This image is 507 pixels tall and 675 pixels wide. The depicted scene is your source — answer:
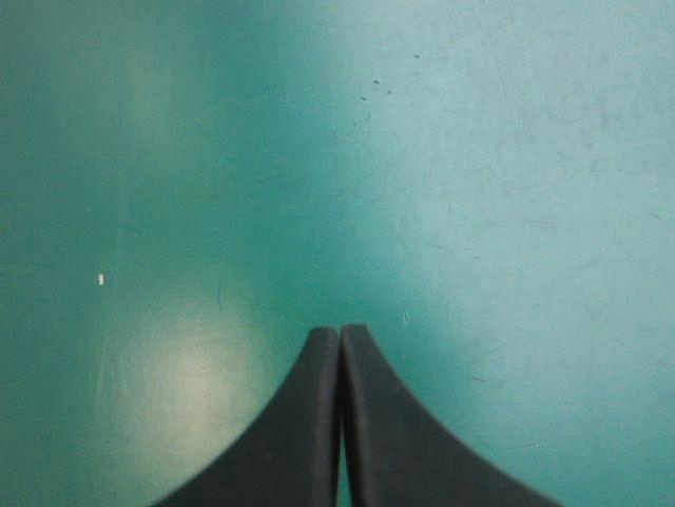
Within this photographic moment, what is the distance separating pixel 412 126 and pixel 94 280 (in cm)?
22.4

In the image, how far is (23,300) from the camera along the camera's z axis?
1.123 feet

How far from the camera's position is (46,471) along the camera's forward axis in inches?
12.78

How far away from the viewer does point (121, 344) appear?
32.9cm

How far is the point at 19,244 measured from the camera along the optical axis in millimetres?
348

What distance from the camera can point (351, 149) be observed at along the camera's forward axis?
323 mm

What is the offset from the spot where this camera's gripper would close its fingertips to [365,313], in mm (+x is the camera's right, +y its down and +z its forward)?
(17, 19, 188)

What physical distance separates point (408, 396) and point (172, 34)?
0.333 meters

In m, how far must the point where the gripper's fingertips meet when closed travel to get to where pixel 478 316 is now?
0.197

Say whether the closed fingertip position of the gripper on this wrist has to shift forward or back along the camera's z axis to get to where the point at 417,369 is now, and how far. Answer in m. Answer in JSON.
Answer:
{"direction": "forward", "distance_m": 0.179}

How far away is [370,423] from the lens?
0.078 meters

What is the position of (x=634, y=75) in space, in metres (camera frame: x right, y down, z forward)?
(0.172, -0.087, 0.302)

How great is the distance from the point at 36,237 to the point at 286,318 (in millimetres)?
177

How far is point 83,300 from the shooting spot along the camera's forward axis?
1.104ft

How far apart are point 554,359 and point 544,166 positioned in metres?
0.109

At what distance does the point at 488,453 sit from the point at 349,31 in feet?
0.866

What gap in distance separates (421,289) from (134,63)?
241mm

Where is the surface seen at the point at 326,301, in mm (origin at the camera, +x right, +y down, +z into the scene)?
(-4, 44, 312)

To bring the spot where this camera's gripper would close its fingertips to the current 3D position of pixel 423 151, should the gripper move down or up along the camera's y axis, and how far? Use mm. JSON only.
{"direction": "up", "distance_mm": 78}

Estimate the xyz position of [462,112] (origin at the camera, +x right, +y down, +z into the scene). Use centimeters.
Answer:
(7.8, -6.9, 31.5)

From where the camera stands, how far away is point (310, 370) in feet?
0.309

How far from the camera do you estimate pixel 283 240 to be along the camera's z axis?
32.2cm
